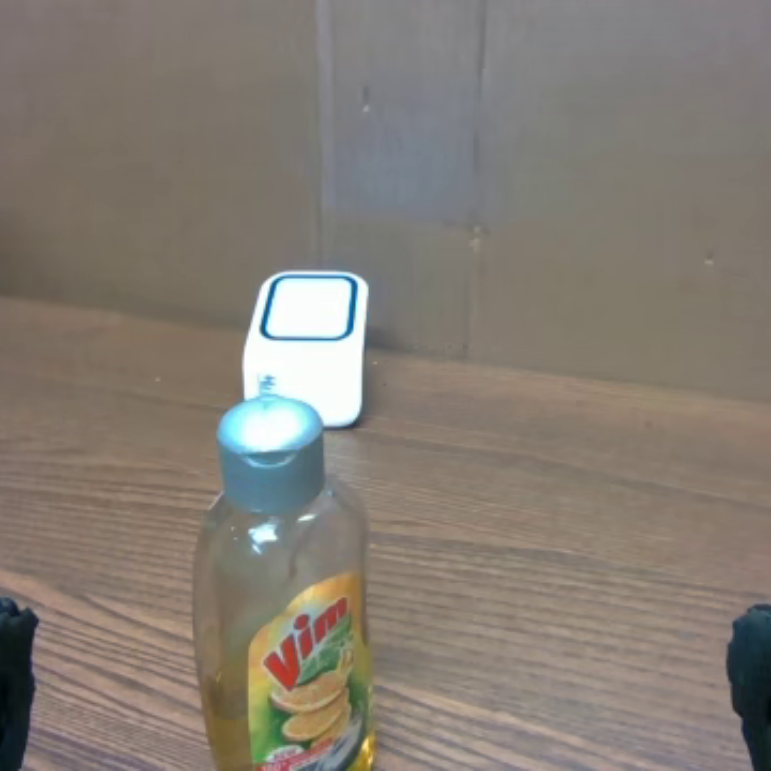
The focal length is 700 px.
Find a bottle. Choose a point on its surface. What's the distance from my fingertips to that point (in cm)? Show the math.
Where the fingertips would meet: at (397, 638), depth ≈ 9.5 cm
Bottle: at (283, 645), depth ≈ 22.0 cm
Forward = object depth - fingertip depth = 22.0 - 9.5 = 12.5 cm
Right of the fingertips ≈ -3.6 cm
Down from the fingertips ≈ 4.8 cm
Distance = √(forward² + right² + down²) = √(12.5² + (-3.6)² + 4.8²) = 13.9 cm
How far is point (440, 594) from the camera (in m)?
0.37
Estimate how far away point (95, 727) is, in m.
0.29
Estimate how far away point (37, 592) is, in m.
0.37
